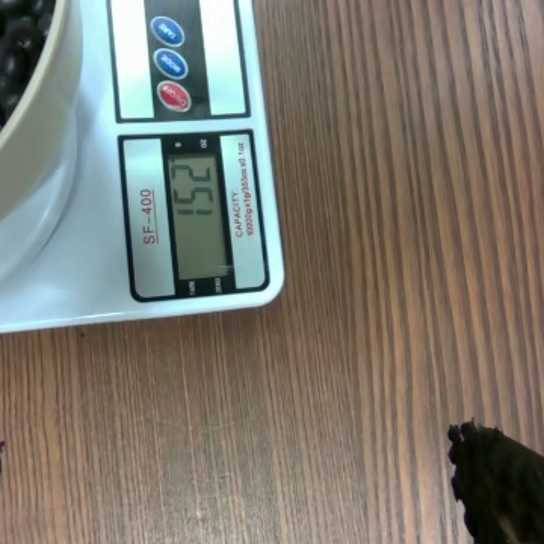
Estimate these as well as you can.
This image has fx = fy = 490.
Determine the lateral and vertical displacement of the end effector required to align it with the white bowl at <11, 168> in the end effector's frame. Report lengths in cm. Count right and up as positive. (-5.7, 4.2)
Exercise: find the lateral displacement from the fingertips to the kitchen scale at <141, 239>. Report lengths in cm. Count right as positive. -3.9
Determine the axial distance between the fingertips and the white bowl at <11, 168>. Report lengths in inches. 2.1
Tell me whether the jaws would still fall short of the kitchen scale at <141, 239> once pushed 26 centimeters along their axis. nope
